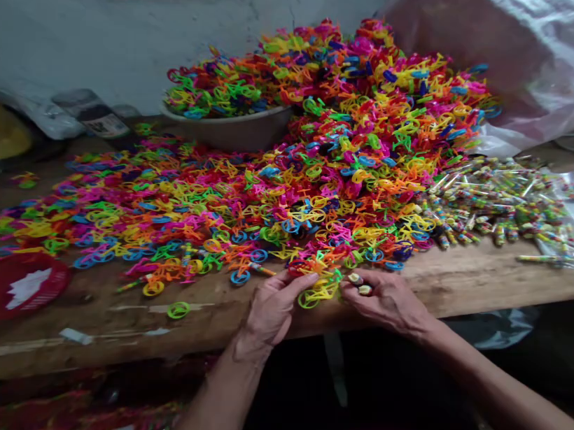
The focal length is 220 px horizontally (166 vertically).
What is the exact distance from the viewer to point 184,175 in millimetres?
553

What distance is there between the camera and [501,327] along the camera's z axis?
0.43m

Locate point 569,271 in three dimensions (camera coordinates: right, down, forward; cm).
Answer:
(44.6, 11.7, 25.8)

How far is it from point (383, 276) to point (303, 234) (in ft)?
0.58

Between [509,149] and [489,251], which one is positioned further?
[509,149]

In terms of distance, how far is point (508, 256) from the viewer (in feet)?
0.97

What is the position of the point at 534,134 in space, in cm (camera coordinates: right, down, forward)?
(46.2, -20.5, 34.0)

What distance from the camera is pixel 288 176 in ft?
1.42

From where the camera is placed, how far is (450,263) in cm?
31.4

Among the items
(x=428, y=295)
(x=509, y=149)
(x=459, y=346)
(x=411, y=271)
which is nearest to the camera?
(x=459, y=346)

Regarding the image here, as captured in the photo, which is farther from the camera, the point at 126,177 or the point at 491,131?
the point at 126,177

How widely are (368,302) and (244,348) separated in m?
0.14

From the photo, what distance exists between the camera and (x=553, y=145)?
430 millimetres

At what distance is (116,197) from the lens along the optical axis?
543 millimetres

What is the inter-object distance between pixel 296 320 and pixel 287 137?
1.763 feet

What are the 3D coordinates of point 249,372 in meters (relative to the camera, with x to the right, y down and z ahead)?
(-0.037, 0.210, 0.221)

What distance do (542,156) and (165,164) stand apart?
0.92m

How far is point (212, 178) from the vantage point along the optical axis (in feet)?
1.77

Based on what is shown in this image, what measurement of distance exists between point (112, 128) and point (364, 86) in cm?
63.4

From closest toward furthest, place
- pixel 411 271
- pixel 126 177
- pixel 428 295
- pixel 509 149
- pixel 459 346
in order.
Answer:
pixel 459 346 < pixel 428 295 < pixel 411 271 < pixel 509 149 < pixel 126 177

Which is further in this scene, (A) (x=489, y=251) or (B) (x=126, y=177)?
(B) (x=126, y=177)

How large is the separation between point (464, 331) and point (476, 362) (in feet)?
1.65

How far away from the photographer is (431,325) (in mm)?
198
